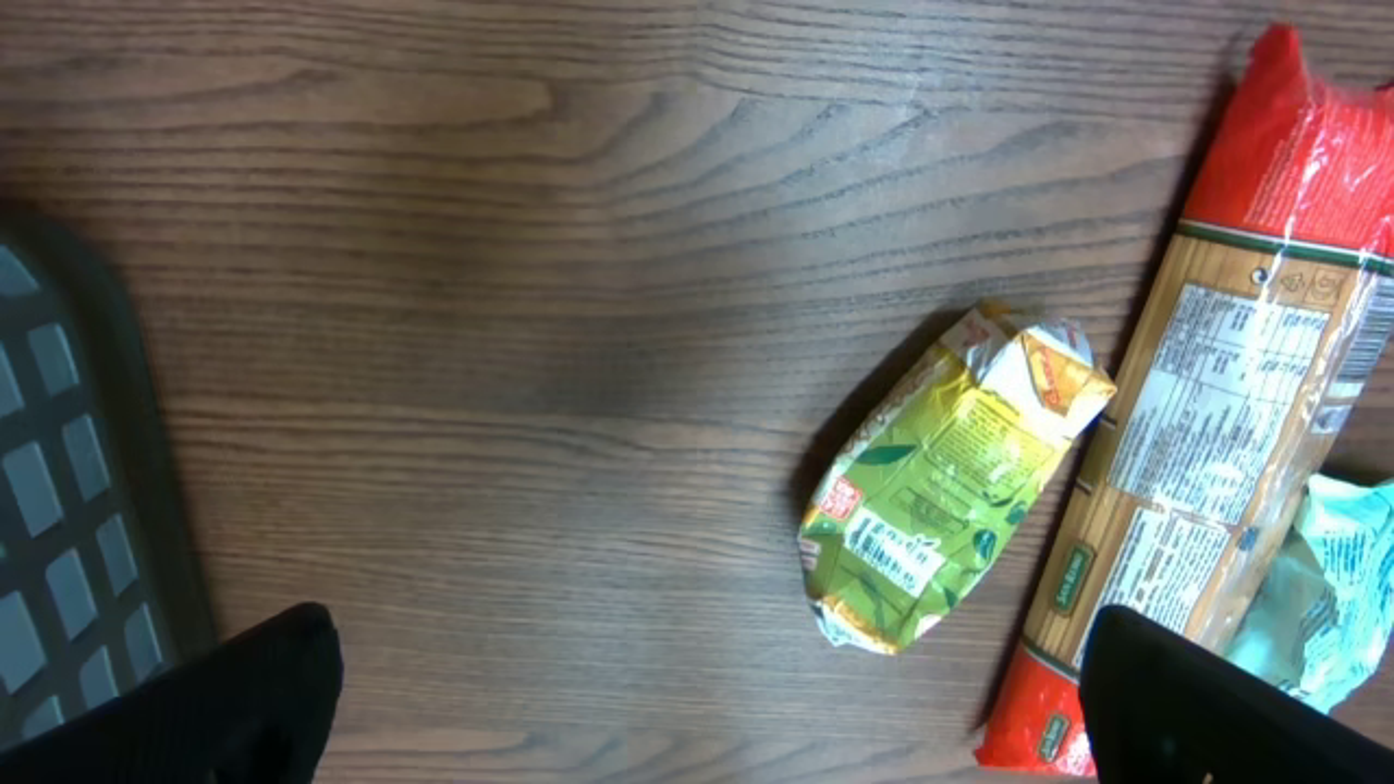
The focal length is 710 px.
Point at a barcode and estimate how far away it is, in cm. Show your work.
Position in the image: (902, 556)
Endpoints: (855, 522), (931, 575)
Size in the image = √((931 - 855)² + (575 - 522)²) = 93 px
Actual size ≈ 3.5 cm
Depth = focal length × actual size / size in the image = 710 × 3.5 / 93 = 26.7 cm
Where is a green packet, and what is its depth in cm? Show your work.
Position in the image: (950, 456)
Endpoints: (824, 630), (1057, 320)
Size in the image = √((1057 - 824)² + (630 - 320)²) = 388 px
Actual size ≈ 13.7 cm
Depth = focal length × actual size / size in the image = 710 × 13.7 / 388 = 25.1 cm
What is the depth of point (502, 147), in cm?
25.3
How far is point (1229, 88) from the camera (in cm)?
24.9
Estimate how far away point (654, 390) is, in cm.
28.4
